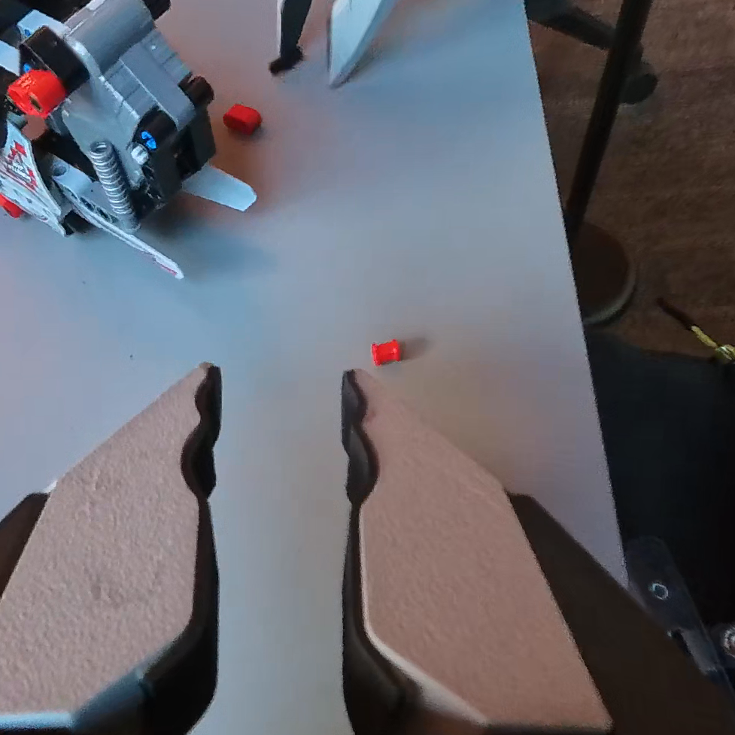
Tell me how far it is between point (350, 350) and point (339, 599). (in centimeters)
The estimated distance from point (339, 599) to point (350, 350) is 8.2 cm.
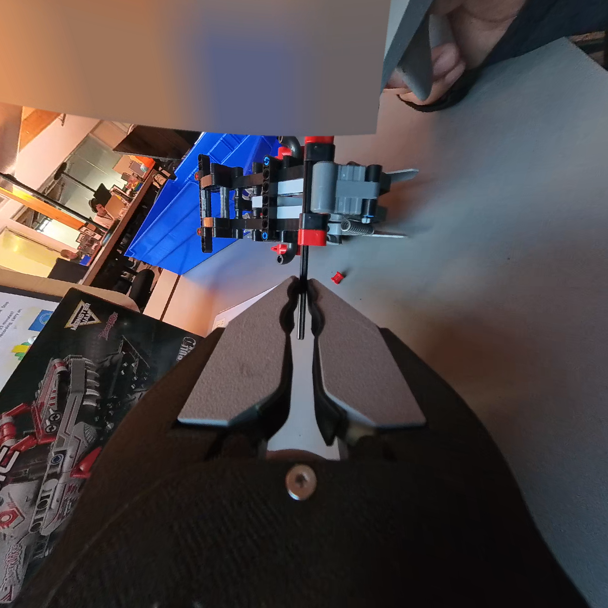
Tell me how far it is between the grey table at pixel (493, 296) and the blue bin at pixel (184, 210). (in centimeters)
The estimated distance from the blue bin at pixel (184, 210) to the grey table at pixel (493, 296) is 36.0 cm.
